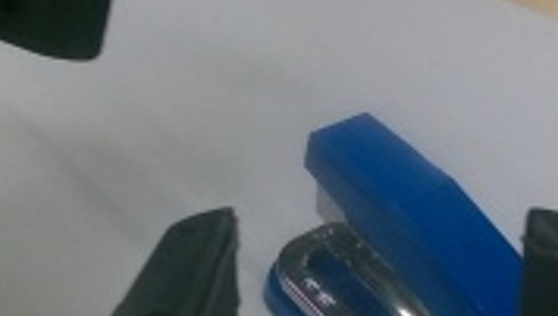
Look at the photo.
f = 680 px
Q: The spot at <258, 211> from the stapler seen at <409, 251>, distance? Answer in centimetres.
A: Approx. 9.9 cm
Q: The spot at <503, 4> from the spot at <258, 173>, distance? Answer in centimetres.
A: Approx. 22.2 cm
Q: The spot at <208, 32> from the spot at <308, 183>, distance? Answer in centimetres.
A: Approx. 15.3 cm
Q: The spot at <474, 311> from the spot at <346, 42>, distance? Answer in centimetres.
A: Approx. 24.4 cm
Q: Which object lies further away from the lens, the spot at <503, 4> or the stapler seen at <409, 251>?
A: The spot at <503, 4>
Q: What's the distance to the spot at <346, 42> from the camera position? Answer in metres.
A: Approx. 0.383 m
